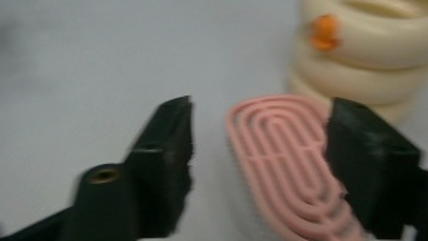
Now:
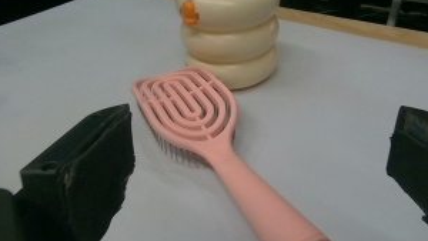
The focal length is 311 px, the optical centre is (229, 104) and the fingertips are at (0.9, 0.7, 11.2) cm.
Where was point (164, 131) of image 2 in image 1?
[269, 213]
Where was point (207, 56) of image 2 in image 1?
[326, 88]
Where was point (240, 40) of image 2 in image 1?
[379, 81]
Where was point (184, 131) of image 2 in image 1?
[297, 220]
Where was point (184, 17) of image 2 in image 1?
[313, 37]
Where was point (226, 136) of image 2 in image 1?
out of view
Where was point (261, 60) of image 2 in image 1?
[397, 107]
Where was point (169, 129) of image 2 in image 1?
[275, 210]
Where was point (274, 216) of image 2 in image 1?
out of view
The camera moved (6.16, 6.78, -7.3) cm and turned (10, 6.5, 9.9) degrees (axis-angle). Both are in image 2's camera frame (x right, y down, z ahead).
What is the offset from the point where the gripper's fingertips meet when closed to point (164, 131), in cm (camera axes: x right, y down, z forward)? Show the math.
Same point in image 1: (269, 213)
Lens distortion: small
Without the rotation = (269, 213) rotated by (-10, -6.5, -9.9) degrees = (260, 270)
Disparity in y = 270 - 131 = 139 px
Pixels from centre = 270 - 104 = 166 px
Depth = (focal length * move down - pixels from centre * move ahead) / disparity = (311 * 6.78 - 166 * (-7.3)) / 139 = (2108.58 - (-1211.8)) / 139 = 3320.38 / 139 = 23.9 cm
Right of the camera = (x - centre x) * depth / focal length = (164 - 229) * 23.9 / 311 = -5.0 cm
Down from the camera = (y - centre y) * depth / focal length = (131 - 104) * 23.9 / 311 = 2.1 cm
From the fingertips = (right, down, depth) - fingertips = (-5.0, 2.1, 23.9) - (0.9, 0.7, 11.2) = (-5.9, 1.4, 12.7) cm
Would the fingertips close on that exact spot? no
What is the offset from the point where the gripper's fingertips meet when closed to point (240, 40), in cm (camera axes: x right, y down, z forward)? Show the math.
Same point in image 1: (379, 81)
Lens distortion: small
Without the rotation = (379, 81) rotated by (-10, -6.5, -9.9) degrees = (336, 114)
Disparity in x = 336 - 240 = 96 px
Pixels from centre = 336 - 229 = 107 px
Depth = (focal length * move right - pixels from centre * move ahead) / disparity = (311 * 6.16 - 107 * (-7.3)) / 96 = (1915.76 - (-781.1)) / 96 = 2696.86 / 96 = 28.1 cm
Right of the camera = (x - centre x) * depth / focal length = (240 - 229) * 28.1 / 311 = 1.0 cm
Down from the camera = (y - centre y) * depth / focal length = (40 - 104) * 28.1 / 311 = -5.8 cm
From the fingertips = (right, down, depth) - fingertips = (1.0, -5.8, 28.1) - (0.9, 0.7, 11.2) = (0.1, -6.5, 16.9) cm
Would the fingertips close on that exact spot? no
